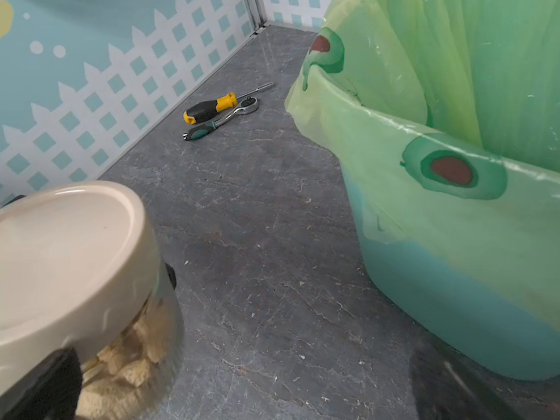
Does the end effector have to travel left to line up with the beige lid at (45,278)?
Yes
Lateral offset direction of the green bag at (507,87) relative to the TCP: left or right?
right
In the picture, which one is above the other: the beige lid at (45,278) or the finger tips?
The beige lid at (45,278)
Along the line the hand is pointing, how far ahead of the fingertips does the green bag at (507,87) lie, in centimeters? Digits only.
22.0
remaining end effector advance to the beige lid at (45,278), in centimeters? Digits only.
2.4
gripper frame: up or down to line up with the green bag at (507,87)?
up
